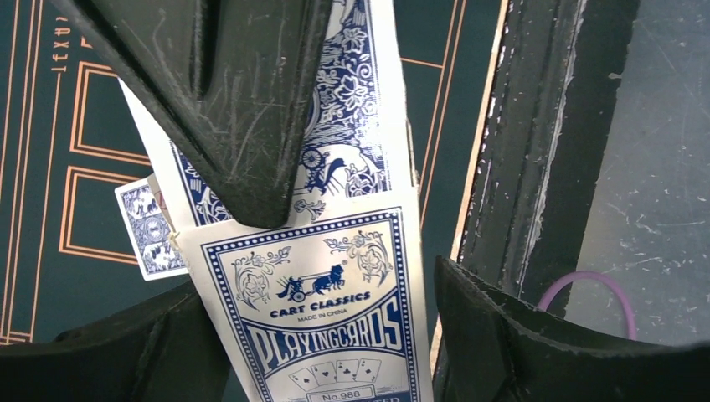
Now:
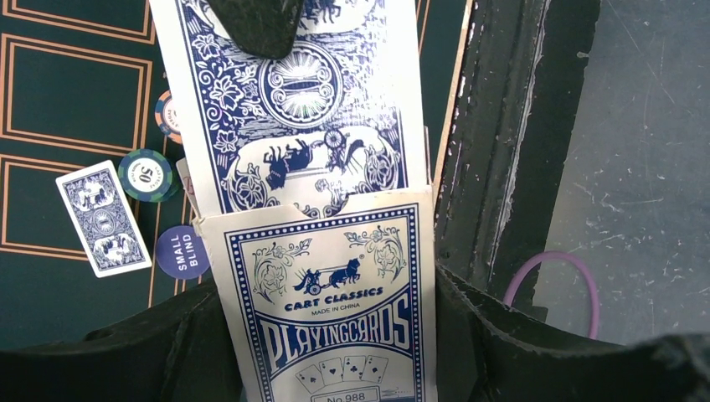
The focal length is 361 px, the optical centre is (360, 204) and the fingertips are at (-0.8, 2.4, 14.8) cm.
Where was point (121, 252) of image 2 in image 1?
[168, 258]
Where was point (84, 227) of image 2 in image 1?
[137, 233]
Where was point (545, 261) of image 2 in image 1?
[576, 281]
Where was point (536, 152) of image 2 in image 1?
[566, 171]
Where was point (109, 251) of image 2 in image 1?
[157, 256]
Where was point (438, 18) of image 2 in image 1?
[469, 43]
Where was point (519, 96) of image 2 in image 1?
[549, 117]
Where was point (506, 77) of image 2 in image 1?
[537, 98]
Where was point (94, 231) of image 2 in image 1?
[144, 237]
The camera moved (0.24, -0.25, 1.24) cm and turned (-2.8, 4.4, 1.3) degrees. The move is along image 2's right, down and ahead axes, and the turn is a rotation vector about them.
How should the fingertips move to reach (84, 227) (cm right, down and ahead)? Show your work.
Same point in image 1: (137, 233)
Lens distortion: small
Corrected for the turn = (137, 233) rotated by (2.8, -4.4, -1.3) degrees = (98, 222)
Shift in x = 98 - 84 = 14 px
Pixels from centre = 98 - 360 = -262 px
Depth = (focal length * move right - pixels from centre * move ahead) / shift = (361 * 0.24 - (-262) * 1.24) / 14 = (86.64 - (-324.88)) / 14 = 411.52 / 14 = 29.4 cm
Right of the camera ~ -22.8 cm
Down from the camera ~ 1.9 cm
Offset = (right, down, depth) - fingertips = (-22.8, 1.9, 29.4) - (-0.8, 2.4, 14.8) = (-22.0, -0.5, 14.6) cm
Would closing now pinch that exact spot? no
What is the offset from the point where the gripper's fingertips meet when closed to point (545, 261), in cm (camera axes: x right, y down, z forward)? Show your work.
Same point in image 1: (576, 281)
Lens distortion: small
Corrected for the turn = (576, 281) rotated by (2.8, -4.4, -1.3) degrees = (540, 256)
Shift in x = 540 - 545 = -5 px, too small to triangulate
Depth by eye ~ 34.1 cm
Right of the camera ~ 17.6 cm
Down from the camera ~ 5.5 cm
Offset = (right, down, depth) - fingertips = (17.6, 5.5, 34.1) - (-0.8, 2.4, 14.8) = (18.4, 3.1, 19.3) cm
Would closing now pinch that exact spot? no
